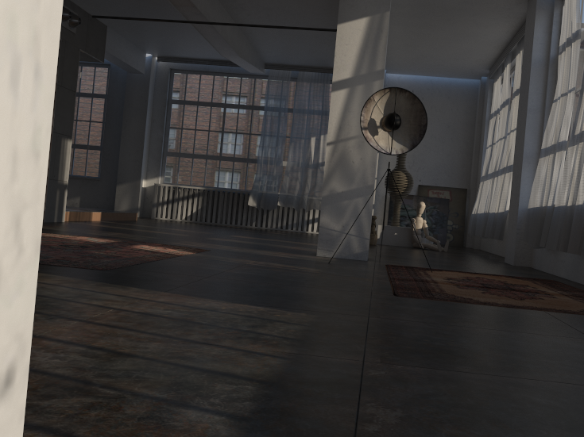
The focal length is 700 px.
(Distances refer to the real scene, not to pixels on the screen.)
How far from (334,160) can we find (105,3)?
23.0 feet

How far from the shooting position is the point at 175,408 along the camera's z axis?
1708 millimetres

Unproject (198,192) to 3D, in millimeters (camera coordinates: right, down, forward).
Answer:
(-2265, -636, 17089)

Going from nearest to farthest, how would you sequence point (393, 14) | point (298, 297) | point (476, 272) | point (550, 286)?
point (298, 297) < point (550, 286) < point (476, 272) < point (393, 14)

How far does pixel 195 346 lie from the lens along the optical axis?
2.46 m

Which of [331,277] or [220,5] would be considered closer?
[331,277]

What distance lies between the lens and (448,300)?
15.1 ft

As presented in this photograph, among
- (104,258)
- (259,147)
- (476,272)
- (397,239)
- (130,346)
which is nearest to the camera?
(130,346)

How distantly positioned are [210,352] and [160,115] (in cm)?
1576

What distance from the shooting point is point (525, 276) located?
304 inches

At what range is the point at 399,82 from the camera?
55.1 ft

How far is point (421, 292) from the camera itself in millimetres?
4929

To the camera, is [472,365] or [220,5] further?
[220,5]

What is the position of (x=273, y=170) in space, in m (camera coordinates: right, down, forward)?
(-0.43, -1.16, 16.81)

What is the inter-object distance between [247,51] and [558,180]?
8.09m

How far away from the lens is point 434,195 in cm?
1665

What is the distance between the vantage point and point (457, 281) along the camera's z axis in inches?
243

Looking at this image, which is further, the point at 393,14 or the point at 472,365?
the point at 393,14

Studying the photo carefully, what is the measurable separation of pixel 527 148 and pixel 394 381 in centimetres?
835

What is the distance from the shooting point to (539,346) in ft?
10.1

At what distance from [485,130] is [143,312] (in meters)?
13.7

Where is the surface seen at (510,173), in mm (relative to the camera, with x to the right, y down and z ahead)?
(3623, -751, 11555)

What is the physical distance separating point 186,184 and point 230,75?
288cm
